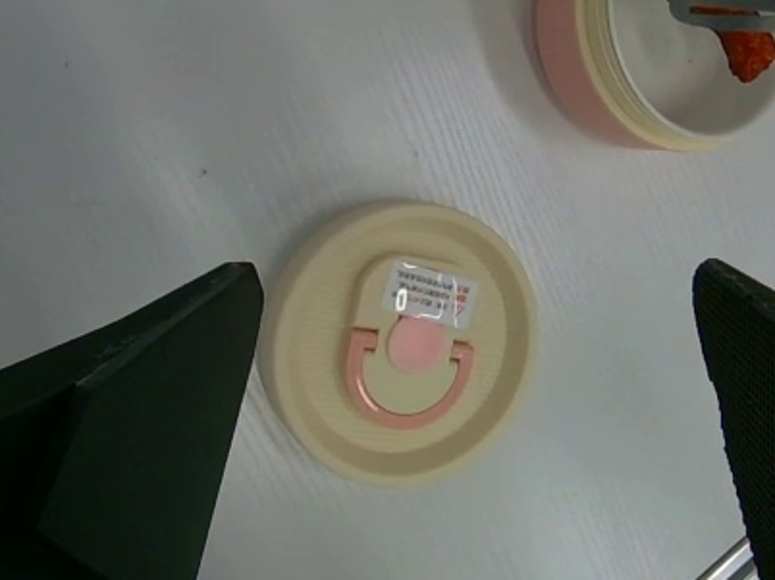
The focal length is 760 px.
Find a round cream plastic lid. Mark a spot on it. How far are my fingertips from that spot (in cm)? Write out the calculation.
Where the fingertips would meet: pixel (469, 281), depth ≈ 14.9 cm
Round cream plastic lid: pixel (398, 338), depth ≈ 29.9 cm
Ahead = object depth - fingertip depth = 29.9 - 14.9 = 15.0 cm
Right of the fingertips ≈ -2.7 cm
Down from the fingertips ≈ 4.2 cm
Total distance = √(ahead² + right² + down²) = √(15.0² + (-2.7)² + 4.2²) = 15.8 cm
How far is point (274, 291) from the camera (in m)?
0.294
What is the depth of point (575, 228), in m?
0.356
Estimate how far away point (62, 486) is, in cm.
8.1
